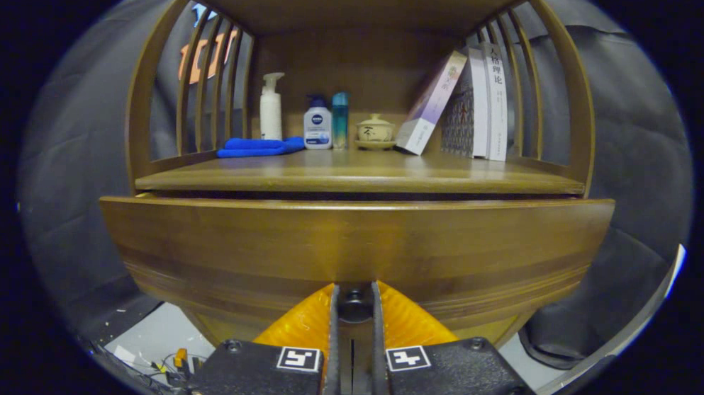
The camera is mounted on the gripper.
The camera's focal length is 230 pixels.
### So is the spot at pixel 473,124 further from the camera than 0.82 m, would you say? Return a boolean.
false

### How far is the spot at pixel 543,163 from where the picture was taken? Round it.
about 0.25 m

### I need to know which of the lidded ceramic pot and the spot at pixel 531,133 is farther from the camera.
the lidded ceramic pot

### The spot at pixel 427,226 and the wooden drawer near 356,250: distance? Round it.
about 0.05 m

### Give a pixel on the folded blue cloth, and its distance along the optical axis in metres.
259,147, 0.38 m

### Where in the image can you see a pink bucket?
not in this picture

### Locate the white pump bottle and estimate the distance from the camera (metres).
271,108, 0.42 m

